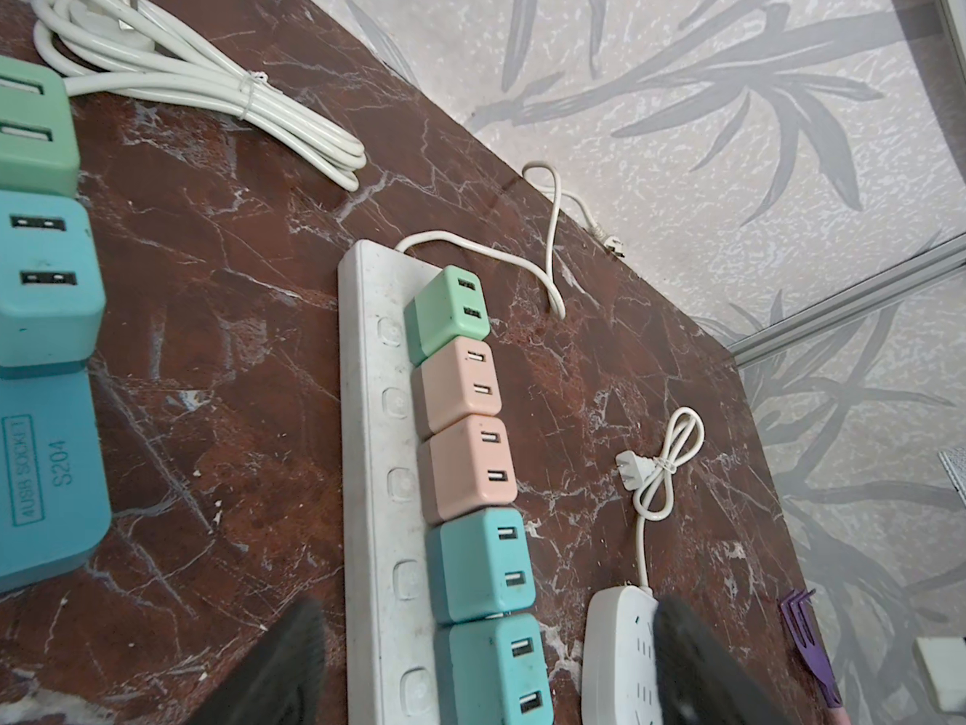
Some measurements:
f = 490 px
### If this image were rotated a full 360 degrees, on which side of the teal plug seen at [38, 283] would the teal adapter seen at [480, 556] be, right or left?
Right

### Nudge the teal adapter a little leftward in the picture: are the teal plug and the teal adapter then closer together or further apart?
Closer together

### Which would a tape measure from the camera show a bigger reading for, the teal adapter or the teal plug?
The teal adapter

